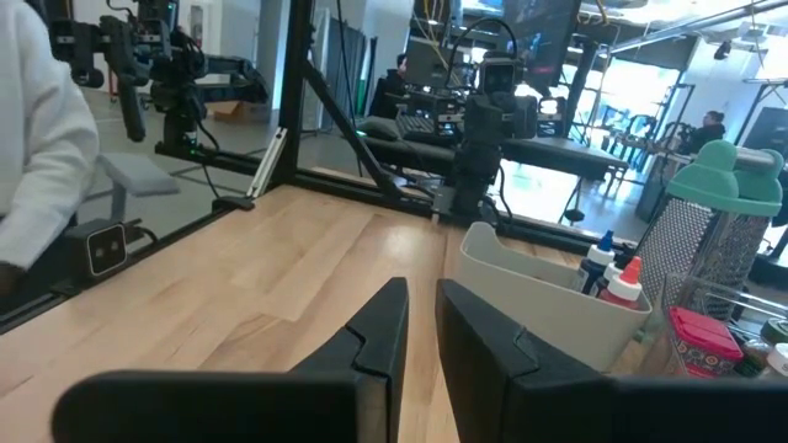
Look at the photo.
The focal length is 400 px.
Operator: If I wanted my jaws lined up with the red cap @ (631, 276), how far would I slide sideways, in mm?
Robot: 222 mm to the right
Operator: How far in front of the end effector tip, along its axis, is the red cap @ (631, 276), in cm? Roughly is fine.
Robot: 25 cm
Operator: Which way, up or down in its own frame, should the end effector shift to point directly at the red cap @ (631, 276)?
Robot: down
